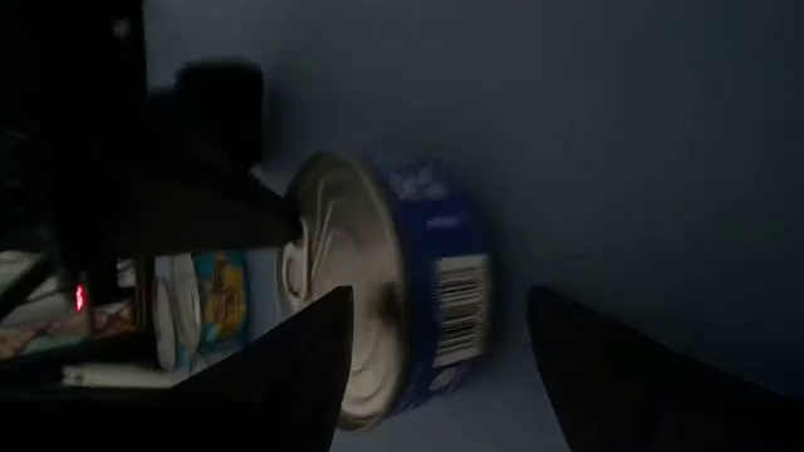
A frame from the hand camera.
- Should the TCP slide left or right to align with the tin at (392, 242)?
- left
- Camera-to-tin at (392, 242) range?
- 10.4 centimeters
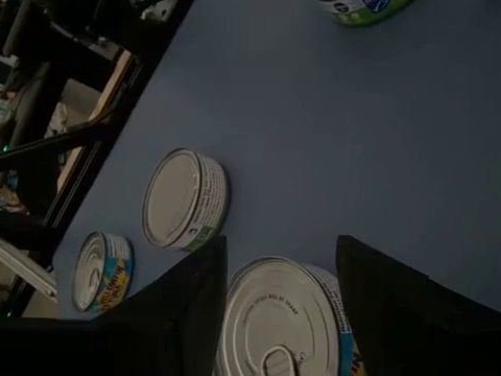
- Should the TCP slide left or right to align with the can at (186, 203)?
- left
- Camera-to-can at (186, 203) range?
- 26.4 centimeters
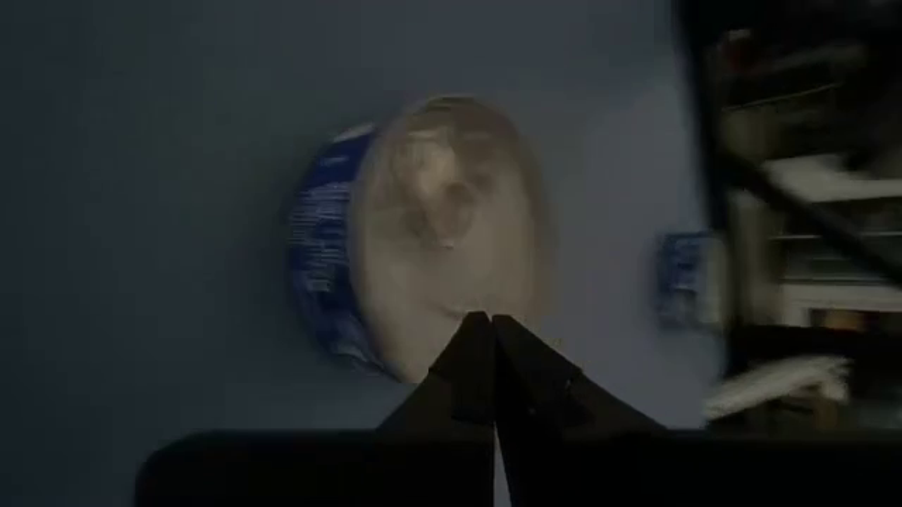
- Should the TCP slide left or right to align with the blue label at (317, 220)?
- left
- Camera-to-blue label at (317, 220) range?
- 11.7 centimeters
